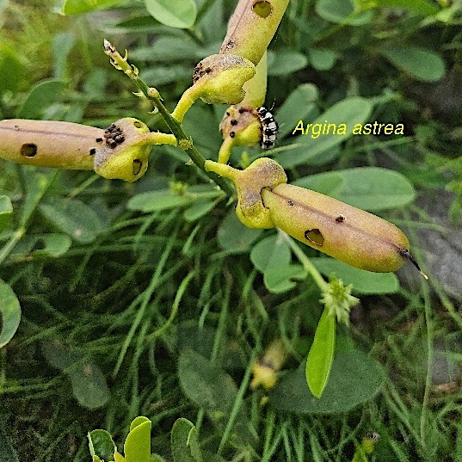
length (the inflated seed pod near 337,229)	3.8 cm.
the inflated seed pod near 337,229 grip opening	1.2 cm.
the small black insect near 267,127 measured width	0.4 cm.
